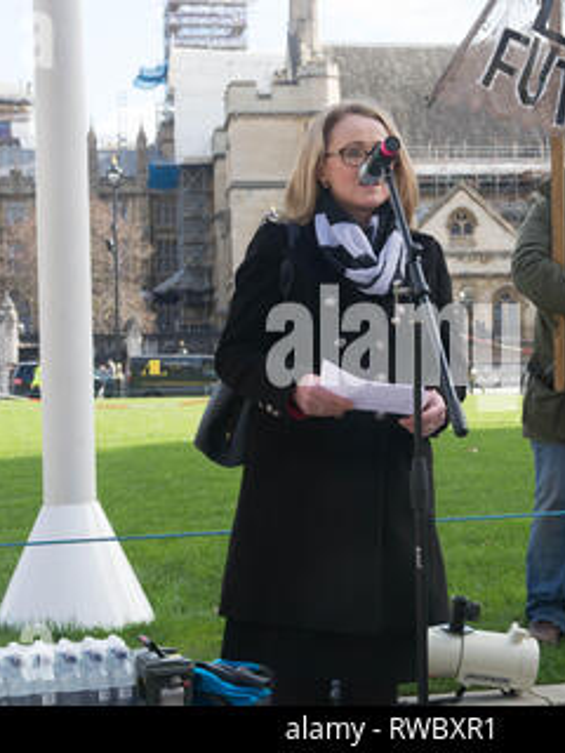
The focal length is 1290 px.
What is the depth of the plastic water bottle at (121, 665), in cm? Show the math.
Edges: (117, 635), (124, 704)
Real size across the line of sight ~ 13.3 cm
Apparent size = sqrt((124 - 117)**2 + (704 - 635)**2) = 69 px
Distance from the camera = focal length * real size / apparent size = 1290 * 13.3 / 69 = 248.7 cm
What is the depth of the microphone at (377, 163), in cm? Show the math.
Edges: (396, 136), (367, 184)
Real size across the line of sight ~ 10.0 cm
Apparent size = sqrt((396 - 367)**2 + (184 - 136)**2) = 56 px
Distance from the camera = focal length * real size / apparent size = 1290 * 10.0 / 56 = 230.4 cm
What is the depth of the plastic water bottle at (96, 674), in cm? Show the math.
Edges: (92, 637), (97, 704)
Real size across the line of sight ~ 12.6 cm
Apparent size = sqrt((97 - 92)**2 + (704 - 637)**2) = 67 px
Distance from the camera = focal length * real size / apparent size = 1290 * 12.6 / 67 = 242.6 cm
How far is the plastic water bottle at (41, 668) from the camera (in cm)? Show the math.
Edges: (42, 640), (44, 704)
Real size across the line of sight ~ 12.2 cm
Apparent size = sqrt((44 - 42)**2 + (704 - 640)**2) = 64 px
Distance from the camera = focal length * real size / apparent size = 1290 * 12.2 / 64 = 245.9 cm
